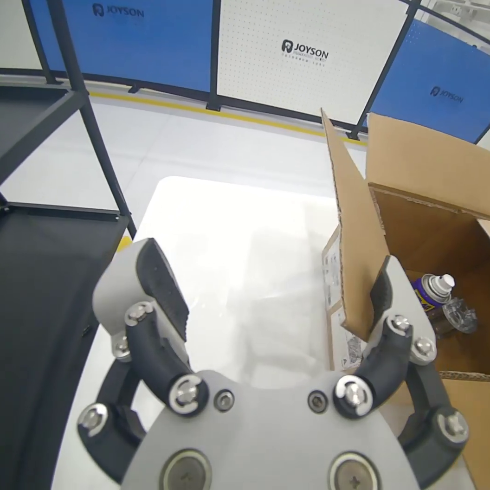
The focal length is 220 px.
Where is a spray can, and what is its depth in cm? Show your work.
Pixel: (433, 290)
Opposite edges: (428, 273), (443, 304)
Span in pixels = sqrt((443 - 428)^2 + (304 - 273)^2) = 34 px
Real span ≈ 4.2 cm
Depth = focal length * real span / span in pixels = 220 * 4.2 / 34 = 27.2 cm
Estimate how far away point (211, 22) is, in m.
1.67
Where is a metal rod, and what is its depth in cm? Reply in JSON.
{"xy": [410, 14], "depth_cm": 159.6}
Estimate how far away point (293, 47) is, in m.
1.83
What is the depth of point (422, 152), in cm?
32.2
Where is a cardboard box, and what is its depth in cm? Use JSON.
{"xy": [422, 204], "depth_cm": 31.3}
